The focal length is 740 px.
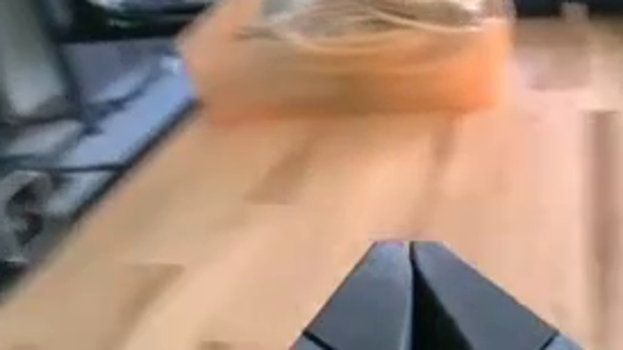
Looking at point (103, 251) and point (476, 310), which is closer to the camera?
point (476, 310)

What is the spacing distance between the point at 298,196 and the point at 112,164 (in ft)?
0.541

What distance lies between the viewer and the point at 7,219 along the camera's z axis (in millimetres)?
438

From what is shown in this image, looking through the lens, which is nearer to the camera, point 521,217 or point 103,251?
point 521,217

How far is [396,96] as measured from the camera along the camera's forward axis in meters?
0.556

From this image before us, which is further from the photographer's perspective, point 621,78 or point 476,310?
point 621,78

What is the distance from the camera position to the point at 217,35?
2.048 feet

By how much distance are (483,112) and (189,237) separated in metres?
0.235

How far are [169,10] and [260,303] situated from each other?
604mm

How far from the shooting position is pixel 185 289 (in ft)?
1.333

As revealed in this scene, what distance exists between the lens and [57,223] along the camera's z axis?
47.6 centimetres

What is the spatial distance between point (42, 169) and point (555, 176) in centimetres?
31.9

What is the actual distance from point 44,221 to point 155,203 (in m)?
0.071

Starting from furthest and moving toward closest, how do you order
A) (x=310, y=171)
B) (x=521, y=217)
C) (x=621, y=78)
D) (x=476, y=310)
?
(x=621, y=78)
(x=310, y=171)
(x=521, y=217)
(x=476, y=310)

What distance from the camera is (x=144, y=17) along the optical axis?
901 millimetres

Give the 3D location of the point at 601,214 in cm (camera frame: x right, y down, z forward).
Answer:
(16.1, 2.2, 40.1)

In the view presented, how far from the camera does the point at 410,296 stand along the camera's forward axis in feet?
0.279

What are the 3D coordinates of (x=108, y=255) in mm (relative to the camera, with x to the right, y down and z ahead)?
(-122, 48, 451)

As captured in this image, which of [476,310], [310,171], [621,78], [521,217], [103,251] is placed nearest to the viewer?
[476,310]

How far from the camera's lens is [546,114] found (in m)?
0.519

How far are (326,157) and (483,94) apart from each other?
129 millimetres

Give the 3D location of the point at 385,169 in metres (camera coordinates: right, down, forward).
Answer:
(0.050, -0.004, 0.488)

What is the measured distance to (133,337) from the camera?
0.378m
